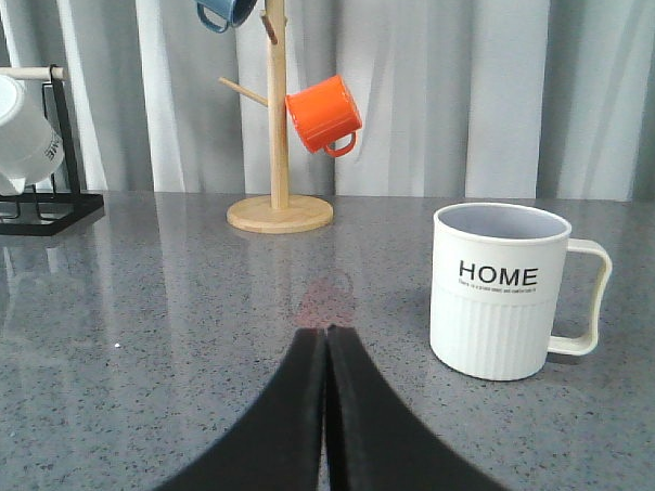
How far from the camera would you say the spot at pixel (136,66) is? Reply in plain English.

75.6 centimeters.

The spot at pixel (394,397) — depth? Reply in plain English.

Somewhere near 8.5 centimeters.

Quick one: depth of the spot at pixel (422,65)? Reply in plain English.

I'd estimate 69.6 centimeters.

Could you estimate how far the spot at pixel (605,25) is from the camera? Reply in plain English.

It's 65.1 centimeters away.

